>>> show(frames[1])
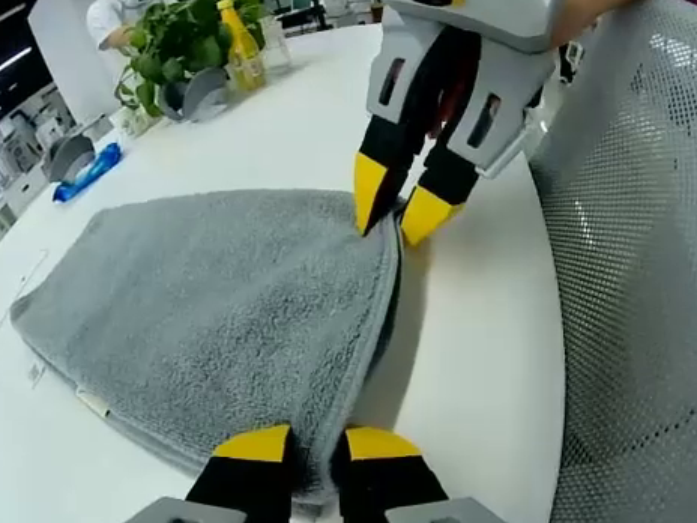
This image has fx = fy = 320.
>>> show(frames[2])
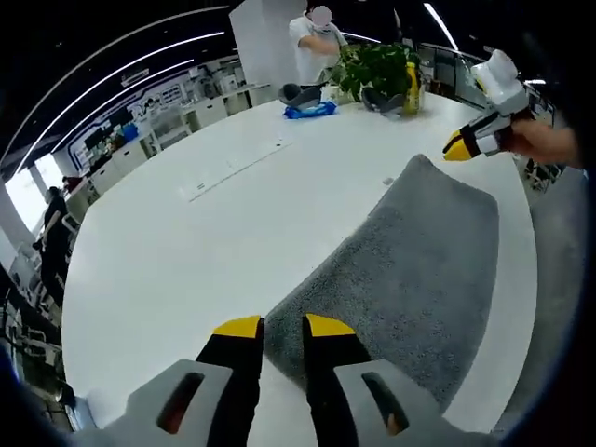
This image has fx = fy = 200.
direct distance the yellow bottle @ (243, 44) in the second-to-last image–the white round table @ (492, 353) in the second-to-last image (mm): 641
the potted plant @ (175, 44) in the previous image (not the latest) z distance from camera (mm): 446
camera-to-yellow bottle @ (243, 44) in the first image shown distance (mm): 488
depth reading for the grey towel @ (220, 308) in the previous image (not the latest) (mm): 159
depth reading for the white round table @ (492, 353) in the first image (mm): 133
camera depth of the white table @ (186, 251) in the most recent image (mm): 248
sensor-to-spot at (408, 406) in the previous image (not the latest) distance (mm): 124
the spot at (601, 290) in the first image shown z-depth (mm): 122
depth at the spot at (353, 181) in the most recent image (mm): 295
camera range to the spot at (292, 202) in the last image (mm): 280
